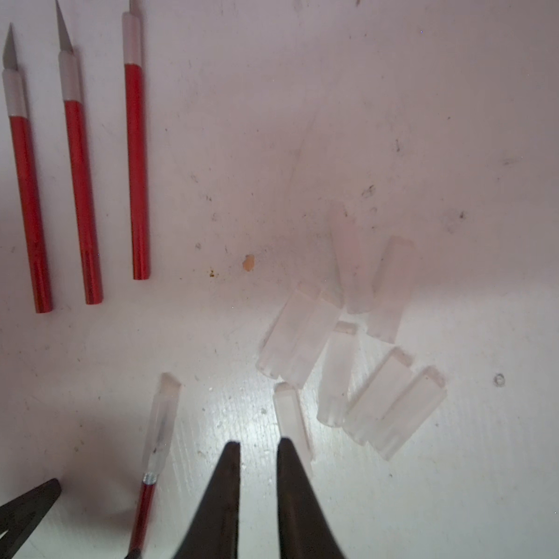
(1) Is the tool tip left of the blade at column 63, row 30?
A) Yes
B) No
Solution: B) No
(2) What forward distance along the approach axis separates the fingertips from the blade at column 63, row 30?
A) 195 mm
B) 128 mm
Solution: B) 128 mm
